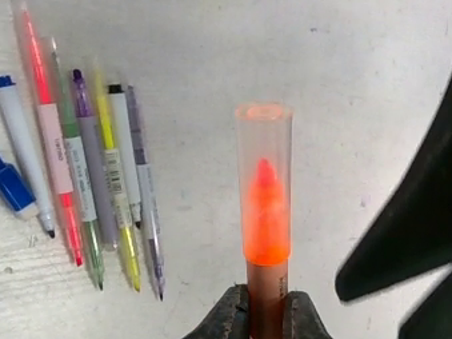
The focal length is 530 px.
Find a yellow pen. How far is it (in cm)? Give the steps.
Pixel: (99, 84)
Edge pixels: (93, 59), (137, 290)
Size in the image = √((137 - 93)² + (290 - 59)²) = 235 px
Actual size ≈ 14.2 cm
Depth = focal length · actual size / size in the image = 530 · 14.2 / 235 = 32.0 cm
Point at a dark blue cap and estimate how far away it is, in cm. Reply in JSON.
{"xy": [3, 174], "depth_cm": 26.2}
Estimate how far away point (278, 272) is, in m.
0.13
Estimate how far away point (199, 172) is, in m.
0.36
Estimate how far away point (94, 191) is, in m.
0.30
